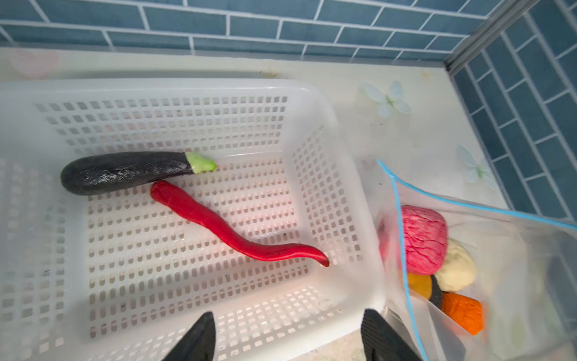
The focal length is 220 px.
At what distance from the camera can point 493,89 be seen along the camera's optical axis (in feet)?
1.749

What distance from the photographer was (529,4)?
46.5 cm

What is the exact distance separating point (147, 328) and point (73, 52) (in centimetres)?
38.2

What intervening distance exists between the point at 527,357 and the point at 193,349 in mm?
568

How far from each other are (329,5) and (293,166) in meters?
0.276

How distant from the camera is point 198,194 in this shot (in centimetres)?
30.3

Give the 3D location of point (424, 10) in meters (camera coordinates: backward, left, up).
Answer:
(-0.451, -0.271, 0.312)

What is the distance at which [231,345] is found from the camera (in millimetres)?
191

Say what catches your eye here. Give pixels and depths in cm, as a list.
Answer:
- red chilli [228,232]: 27.6 cm
- black eggplant [121,172]: 25.5 cm
- white basket [155,84]: 22.8 cm

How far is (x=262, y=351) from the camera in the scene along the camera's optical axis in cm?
17.5

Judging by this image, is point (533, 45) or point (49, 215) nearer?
point (49, 215)

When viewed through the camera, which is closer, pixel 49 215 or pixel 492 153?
pixel 49 215

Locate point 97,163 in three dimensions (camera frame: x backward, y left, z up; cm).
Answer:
(-24.9, 21.8, 1.7)

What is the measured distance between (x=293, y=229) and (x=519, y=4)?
629 mm

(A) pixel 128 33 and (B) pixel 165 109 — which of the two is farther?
(A) pixel 128 33

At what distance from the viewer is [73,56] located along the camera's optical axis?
1.087 ft

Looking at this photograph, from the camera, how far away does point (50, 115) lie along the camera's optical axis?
0.216 meters

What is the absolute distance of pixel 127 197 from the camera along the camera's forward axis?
27.9 centimetres
